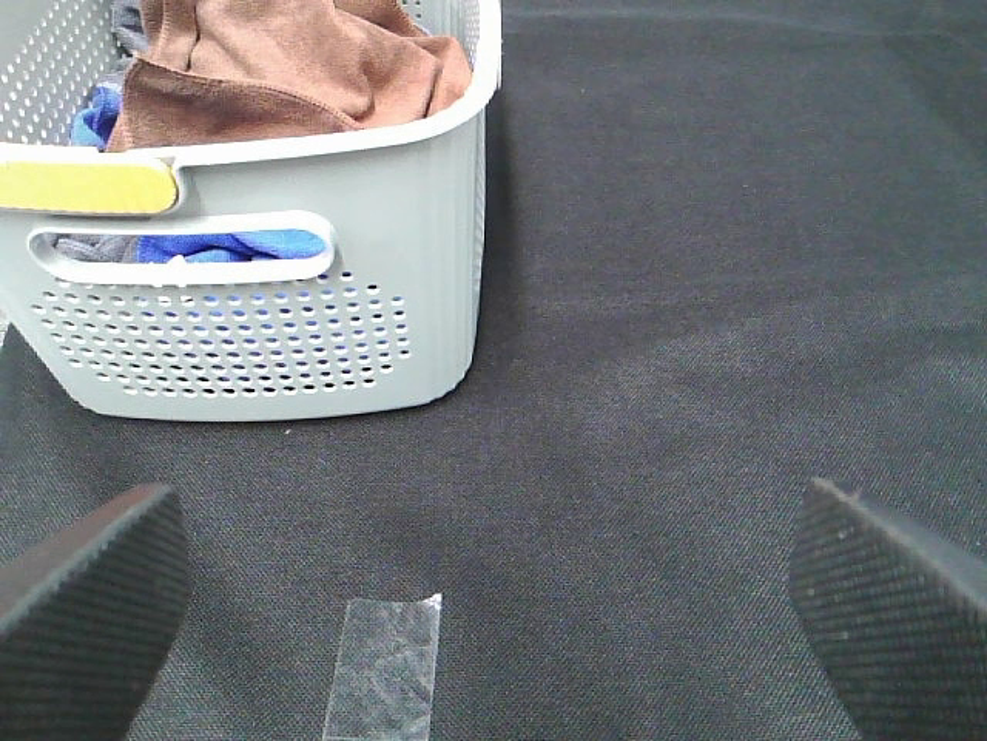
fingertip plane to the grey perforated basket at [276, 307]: 227 millimetres
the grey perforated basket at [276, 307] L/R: left
